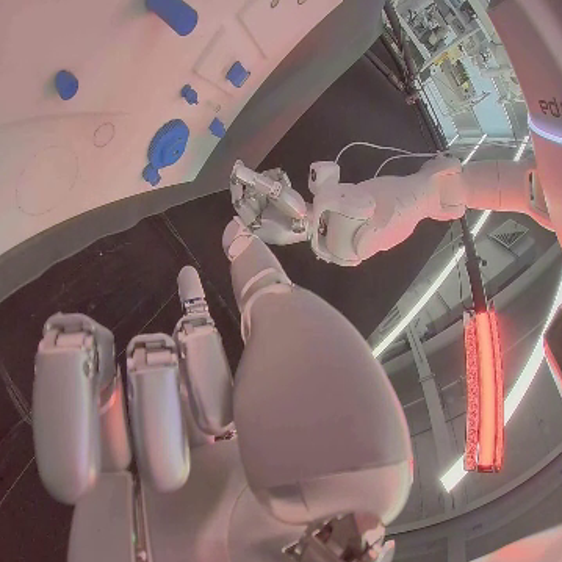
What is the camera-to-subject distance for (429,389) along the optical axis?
2.041 m

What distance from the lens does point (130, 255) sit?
63.3 cm

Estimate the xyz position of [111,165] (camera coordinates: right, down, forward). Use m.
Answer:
(-0.182, -0.112, 0.176)

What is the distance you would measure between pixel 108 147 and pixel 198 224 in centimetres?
70.0

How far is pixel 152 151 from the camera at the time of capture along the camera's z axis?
215mm

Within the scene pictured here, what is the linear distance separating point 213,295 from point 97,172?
28.25 inches

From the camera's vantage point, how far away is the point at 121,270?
60.4 centimetres

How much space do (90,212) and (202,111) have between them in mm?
188

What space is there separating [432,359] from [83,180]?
3.170 meters

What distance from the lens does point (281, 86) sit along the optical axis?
0.379 m

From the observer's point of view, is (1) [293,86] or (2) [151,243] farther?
(2) [151,243]

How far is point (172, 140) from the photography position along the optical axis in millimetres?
227

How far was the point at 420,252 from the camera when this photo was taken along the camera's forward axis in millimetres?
1324

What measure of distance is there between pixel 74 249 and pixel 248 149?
47.3 centimetres

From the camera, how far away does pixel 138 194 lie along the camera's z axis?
270 mm

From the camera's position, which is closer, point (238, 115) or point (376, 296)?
point (238, 115)

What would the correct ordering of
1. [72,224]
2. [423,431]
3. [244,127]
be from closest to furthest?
[72,224], [244,127], [423,431]

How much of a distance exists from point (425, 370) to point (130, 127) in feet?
9.530

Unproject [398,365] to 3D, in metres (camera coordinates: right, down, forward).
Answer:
(1.563, 0.834, 2.474)

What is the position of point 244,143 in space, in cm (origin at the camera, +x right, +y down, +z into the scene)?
(-8.3, -28.1, 49.4)

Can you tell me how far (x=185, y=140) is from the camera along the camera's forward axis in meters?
0.248

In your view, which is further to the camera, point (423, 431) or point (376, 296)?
point (423, 431)

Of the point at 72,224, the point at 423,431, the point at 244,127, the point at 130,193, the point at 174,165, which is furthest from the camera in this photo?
the point at 423,431
